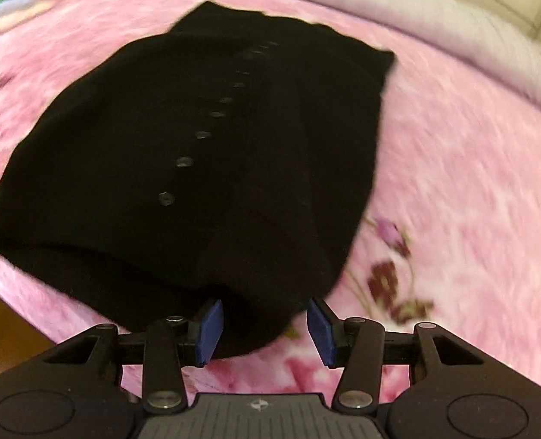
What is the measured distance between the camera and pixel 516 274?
0.292 meters

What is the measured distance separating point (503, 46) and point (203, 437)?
113.1 centimetres

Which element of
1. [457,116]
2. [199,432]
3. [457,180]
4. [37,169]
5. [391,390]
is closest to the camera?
[199,432]

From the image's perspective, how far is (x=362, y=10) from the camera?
75.4cm

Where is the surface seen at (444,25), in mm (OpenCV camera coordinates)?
(507, -569, 704)

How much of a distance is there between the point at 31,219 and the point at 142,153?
0.108 metres

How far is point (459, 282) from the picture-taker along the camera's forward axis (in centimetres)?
27.1

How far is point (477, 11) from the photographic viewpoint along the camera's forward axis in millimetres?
770

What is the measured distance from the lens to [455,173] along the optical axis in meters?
0.388

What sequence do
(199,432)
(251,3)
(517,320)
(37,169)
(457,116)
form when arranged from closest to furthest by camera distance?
(199,432), (37,169), (517,320), (457,116), (251,3)

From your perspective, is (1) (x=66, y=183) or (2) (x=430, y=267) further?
(2) (x=430, y=267)

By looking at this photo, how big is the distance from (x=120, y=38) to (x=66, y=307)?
1.728 ft

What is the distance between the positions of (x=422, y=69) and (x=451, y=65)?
7.33 inches

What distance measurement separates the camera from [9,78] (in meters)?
0.367

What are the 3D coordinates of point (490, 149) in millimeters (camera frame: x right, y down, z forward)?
(392, -127, 463)

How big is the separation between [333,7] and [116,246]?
90.6cm

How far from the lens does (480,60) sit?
725 mm

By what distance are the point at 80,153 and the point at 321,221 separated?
0.711ft

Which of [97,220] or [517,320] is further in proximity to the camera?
[517,320]

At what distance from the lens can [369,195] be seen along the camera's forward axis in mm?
314

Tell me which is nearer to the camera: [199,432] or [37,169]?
[199,432]

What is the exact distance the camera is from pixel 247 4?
26.60 inches

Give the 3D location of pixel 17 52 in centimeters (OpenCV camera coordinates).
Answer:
(-51.2, -35.0, 43.1)
